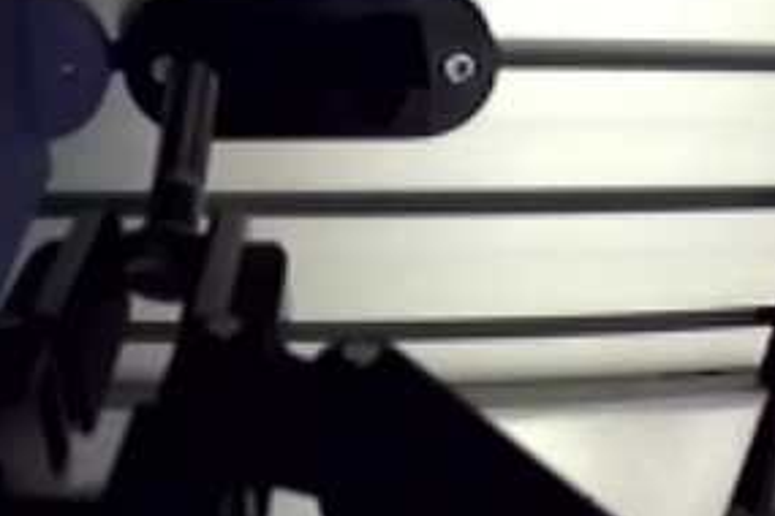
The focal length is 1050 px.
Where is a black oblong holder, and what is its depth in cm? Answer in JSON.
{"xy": [352, 61], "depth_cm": 26.5}
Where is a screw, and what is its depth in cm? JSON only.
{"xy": [460, 63], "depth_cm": 28.5}
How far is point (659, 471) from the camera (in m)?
0.365
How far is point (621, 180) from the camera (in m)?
0.320
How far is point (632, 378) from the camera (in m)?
0.361
